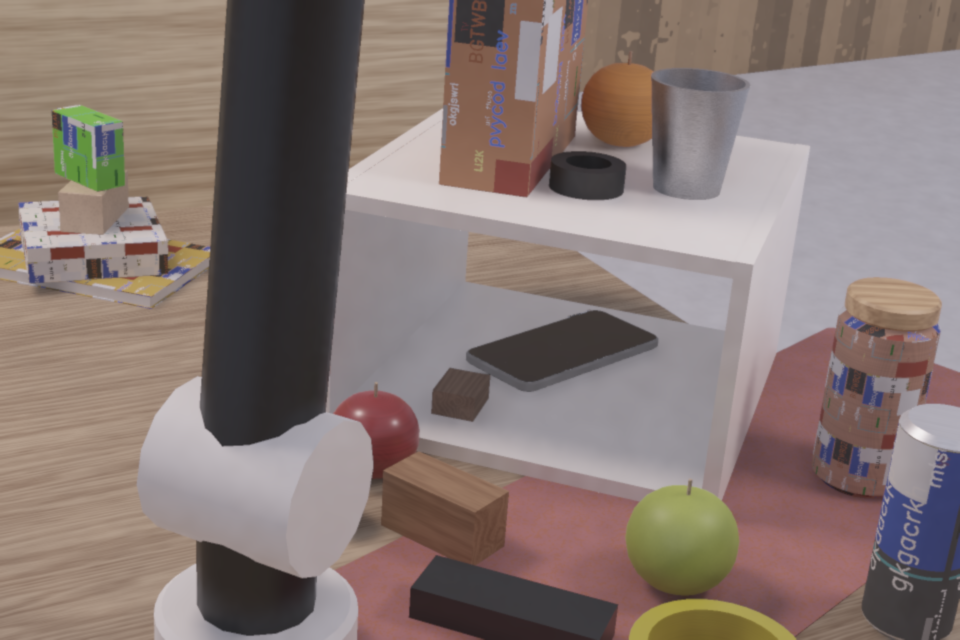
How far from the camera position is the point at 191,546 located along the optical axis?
2.852 ft

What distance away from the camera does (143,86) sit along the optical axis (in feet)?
4.475

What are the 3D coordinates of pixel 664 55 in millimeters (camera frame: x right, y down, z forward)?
(618, -887, 4762)

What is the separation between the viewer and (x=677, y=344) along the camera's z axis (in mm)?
1170

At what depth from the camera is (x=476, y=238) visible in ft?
4.616

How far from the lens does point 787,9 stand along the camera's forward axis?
5018 millimetres

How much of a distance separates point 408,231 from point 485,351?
111 millimetres

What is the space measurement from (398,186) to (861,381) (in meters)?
0.336

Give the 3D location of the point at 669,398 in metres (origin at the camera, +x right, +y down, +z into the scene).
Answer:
(0.143, 0.059, 1.076)

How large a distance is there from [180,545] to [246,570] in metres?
0.167

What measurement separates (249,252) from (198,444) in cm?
10.4

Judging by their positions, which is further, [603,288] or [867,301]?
[603,288]

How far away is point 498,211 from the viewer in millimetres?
929

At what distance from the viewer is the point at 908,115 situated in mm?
4617

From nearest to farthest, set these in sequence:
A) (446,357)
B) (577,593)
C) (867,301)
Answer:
(577,593), (867,301), (446,357)

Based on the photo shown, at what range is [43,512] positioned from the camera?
89.4 centimetres

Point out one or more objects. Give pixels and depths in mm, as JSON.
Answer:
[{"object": "can", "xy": [918, 530], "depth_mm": 794}, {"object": "block", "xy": [444, 508], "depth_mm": 865}]

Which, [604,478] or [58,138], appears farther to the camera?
[58,138]
